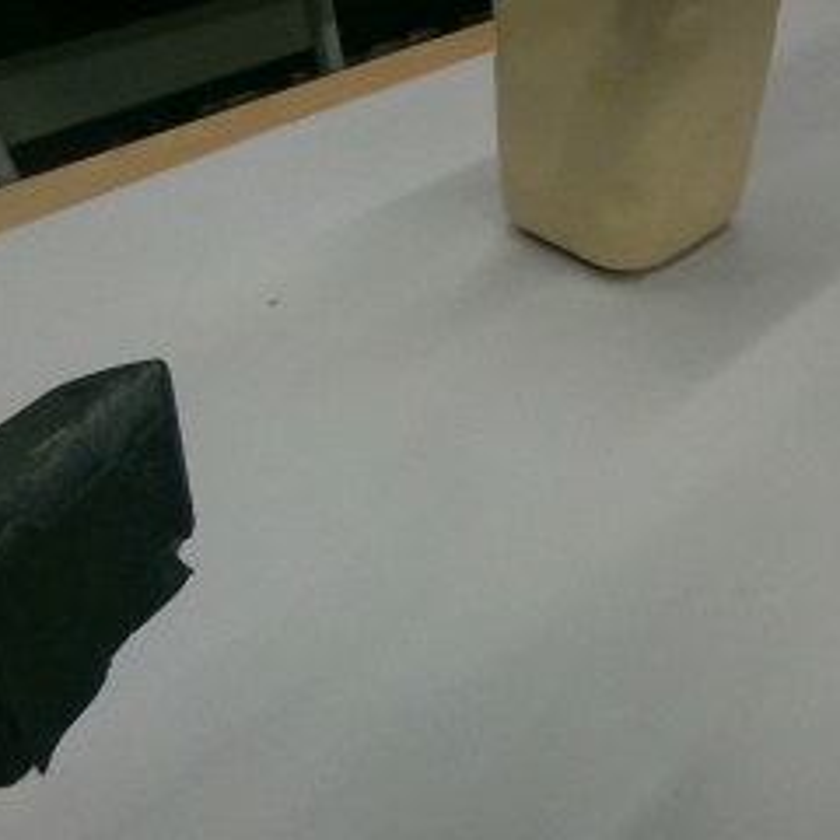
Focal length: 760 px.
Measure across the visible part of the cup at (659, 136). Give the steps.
True span: about 9.7 cm
Edge pixels: (498, 136), (754, 136)
Apparent span = 754 - 498 = 256 px
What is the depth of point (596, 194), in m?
0.28
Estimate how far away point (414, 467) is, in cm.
23.1
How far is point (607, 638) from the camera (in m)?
0.19
